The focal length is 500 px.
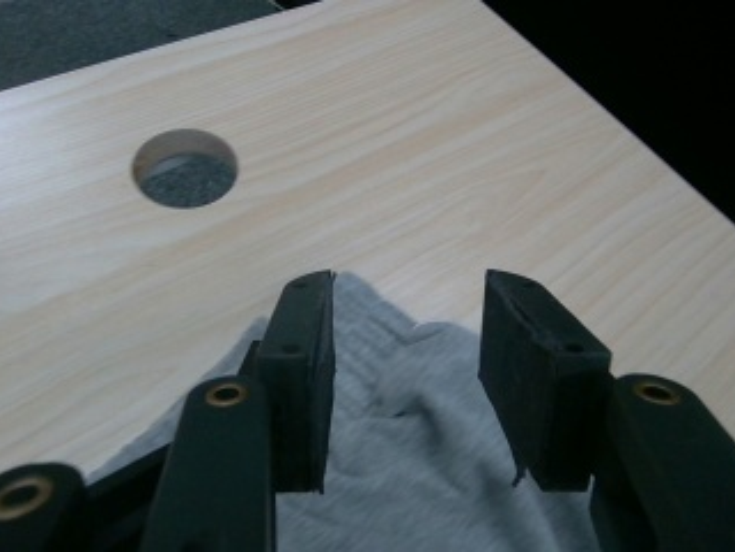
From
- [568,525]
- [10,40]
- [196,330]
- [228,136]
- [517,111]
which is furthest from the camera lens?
[10,40]

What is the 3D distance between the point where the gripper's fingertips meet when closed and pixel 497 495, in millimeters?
108

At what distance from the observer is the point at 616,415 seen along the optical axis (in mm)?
66

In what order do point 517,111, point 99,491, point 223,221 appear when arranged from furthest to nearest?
point 517,111, point 223,221, point 99,491

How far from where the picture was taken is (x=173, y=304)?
0.695 ft

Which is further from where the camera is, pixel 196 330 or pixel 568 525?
pixel 196 330

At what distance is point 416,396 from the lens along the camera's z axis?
19.8cm

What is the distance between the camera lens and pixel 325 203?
0.252m

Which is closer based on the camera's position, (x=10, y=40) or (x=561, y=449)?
(x=561, y=449)

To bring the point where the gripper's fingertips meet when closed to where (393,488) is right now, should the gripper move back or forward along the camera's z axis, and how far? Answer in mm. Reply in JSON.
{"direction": "forward", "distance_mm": 67}

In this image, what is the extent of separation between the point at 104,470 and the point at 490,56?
1.072 ft

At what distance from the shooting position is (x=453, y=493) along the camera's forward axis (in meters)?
0.183

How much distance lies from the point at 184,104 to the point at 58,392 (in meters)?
0.160

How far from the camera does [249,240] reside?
0.234 m

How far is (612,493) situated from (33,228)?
9.41 inches

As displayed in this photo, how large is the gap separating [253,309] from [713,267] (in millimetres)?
256

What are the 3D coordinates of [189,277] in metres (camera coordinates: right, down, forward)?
(-0.079, 0.000, 0.219)

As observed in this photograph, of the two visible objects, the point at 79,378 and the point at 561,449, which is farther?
the point at 79,378

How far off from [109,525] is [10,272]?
0.189 meters

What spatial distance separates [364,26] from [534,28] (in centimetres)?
17.9

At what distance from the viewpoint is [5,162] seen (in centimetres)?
23.0

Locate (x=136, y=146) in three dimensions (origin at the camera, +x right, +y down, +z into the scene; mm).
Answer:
(-116, -65, 248)

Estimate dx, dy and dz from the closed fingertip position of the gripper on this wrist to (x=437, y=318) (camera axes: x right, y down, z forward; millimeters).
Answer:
(22, 13, 120)

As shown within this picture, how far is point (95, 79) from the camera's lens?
26.5 centimetres

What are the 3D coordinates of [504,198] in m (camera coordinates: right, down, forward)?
(0.076, -0.043, 0.276)

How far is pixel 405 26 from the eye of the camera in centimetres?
33.8

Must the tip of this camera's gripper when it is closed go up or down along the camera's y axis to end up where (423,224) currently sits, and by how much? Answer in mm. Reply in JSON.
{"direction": "up", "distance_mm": 33}
